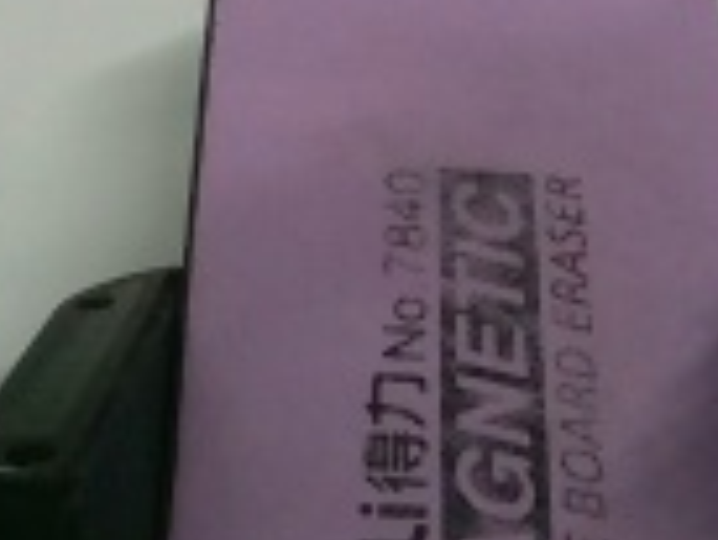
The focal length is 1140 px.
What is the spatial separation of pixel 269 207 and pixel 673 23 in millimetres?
41

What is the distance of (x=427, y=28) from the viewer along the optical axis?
10.0cm

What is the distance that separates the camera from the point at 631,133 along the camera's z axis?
0.10 meters

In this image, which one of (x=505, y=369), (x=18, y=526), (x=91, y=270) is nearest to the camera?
(x=18, y=526)

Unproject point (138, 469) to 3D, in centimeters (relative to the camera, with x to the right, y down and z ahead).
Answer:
(-1.5, 1.4, 7.8)

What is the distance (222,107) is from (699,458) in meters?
0.05

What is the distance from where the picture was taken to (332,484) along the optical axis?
3.19 inches

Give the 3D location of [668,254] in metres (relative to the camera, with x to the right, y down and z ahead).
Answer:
(0.025, -0.001, 0.092)

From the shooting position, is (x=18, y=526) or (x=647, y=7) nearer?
(x=18, y=526)

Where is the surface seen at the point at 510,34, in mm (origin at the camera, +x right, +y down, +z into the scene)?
(13, -20, 100)

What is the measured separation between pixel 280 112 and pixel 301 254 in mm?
13

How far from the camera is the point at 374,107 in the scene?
0.314 feet

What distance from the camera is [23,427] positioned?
0.230 ft

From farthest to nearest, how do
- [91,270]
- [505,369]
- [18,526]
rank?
[91,270], [505,369], [18,526]

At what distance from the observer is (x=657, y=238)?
93 mm

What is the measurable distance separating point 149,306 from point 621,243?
38 mm

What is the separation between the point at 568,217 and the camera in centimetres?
9.3

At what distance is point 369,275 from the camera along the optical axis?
89mm

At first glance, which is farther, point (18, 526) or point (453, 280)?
point (453, 280)

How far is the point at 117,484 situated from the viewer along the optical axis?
0.238 ft

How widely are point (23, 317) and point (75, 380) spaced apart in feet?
0.18
